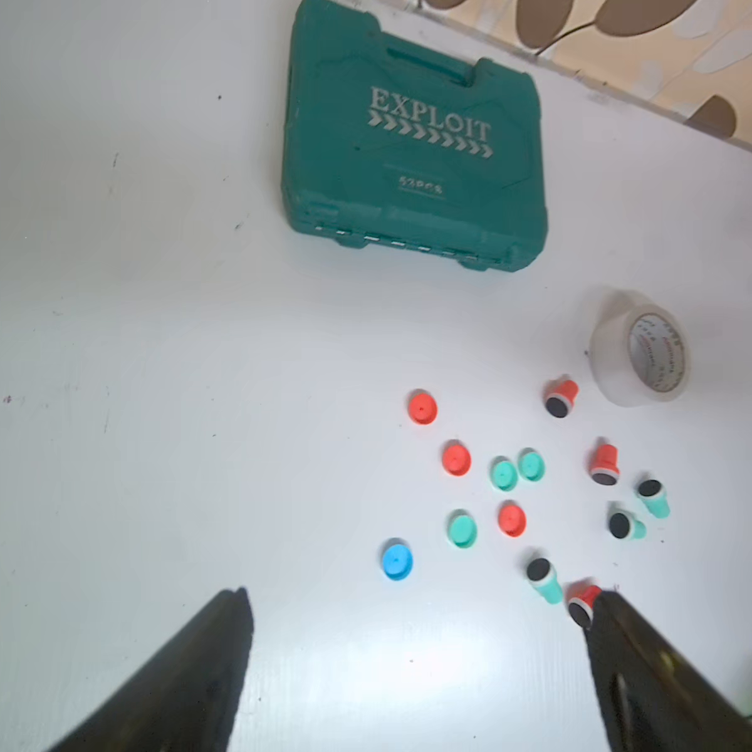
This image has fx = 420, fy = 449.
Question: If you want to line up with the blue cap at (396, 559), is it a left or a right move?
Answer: left

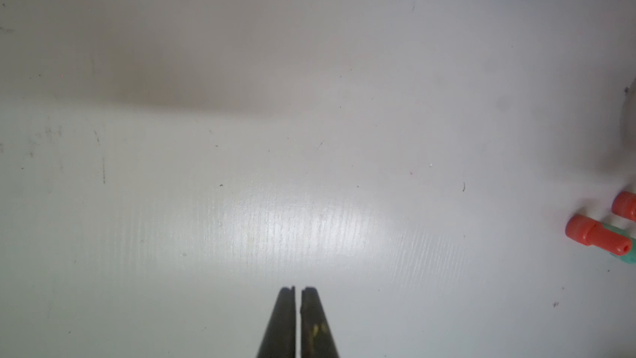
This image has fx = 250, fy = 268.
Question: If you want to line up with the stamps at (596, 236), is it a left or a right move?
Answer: right

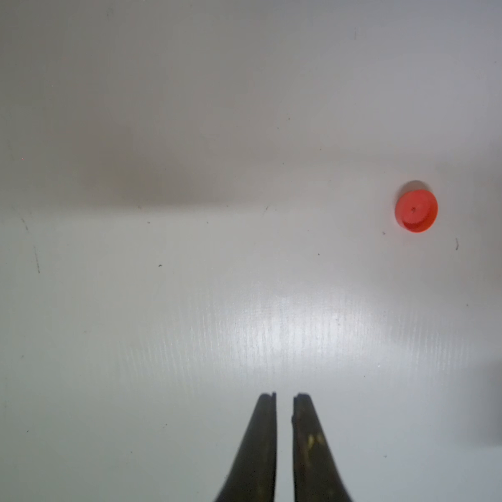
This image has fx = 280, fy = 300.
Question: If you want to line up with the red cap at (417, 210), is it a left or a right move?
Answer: right

